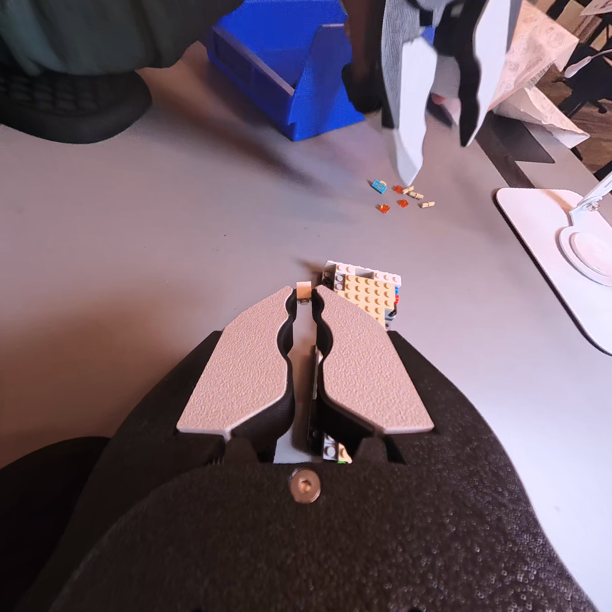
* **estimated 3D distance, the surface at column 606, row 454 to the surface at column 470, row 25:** 32.0 centimeters
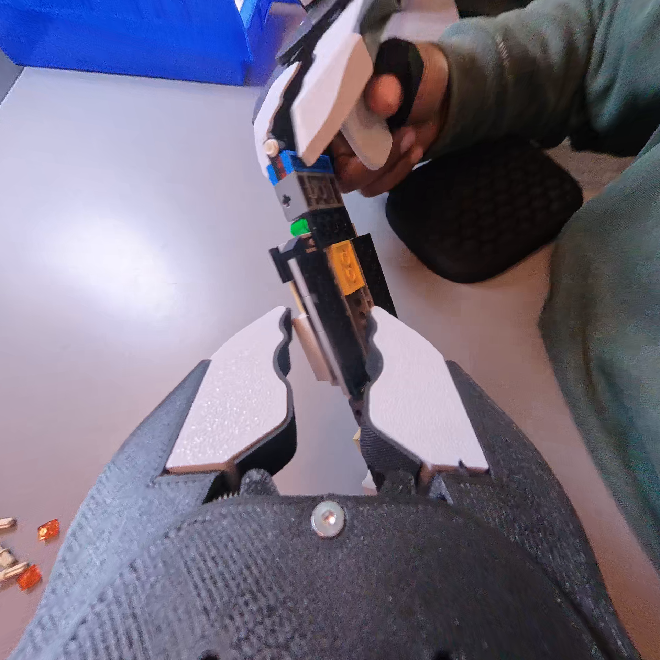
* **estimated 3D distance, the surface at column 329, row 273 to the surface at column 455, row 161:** 23.5 centimeters
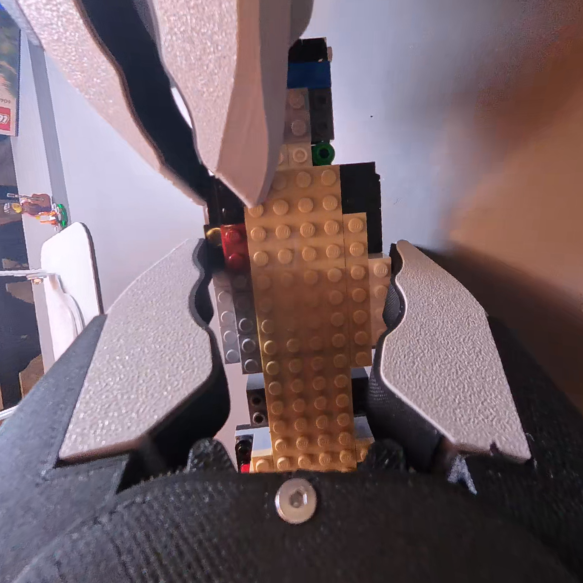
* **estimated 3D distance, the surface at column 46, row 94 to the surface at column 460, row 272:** 48.6 centimeters
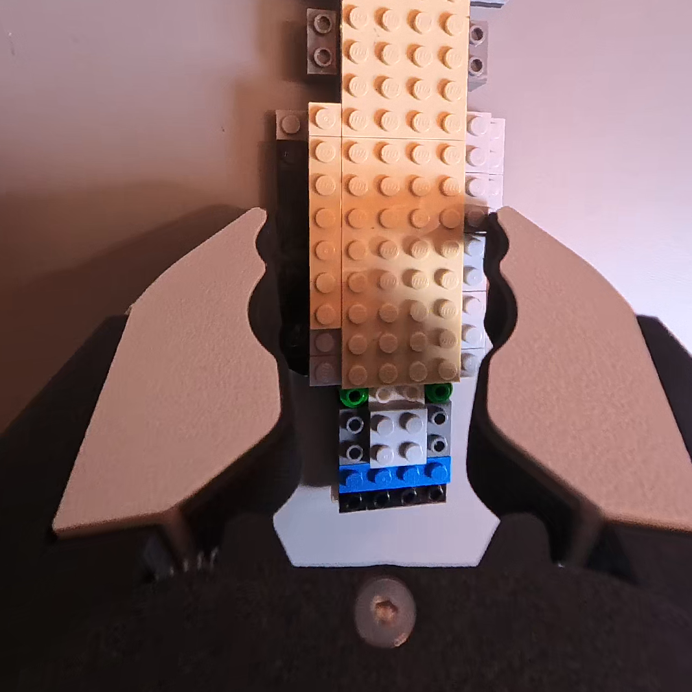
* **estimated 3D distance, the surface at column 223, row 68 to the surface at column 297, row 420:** 10.2 centimeters
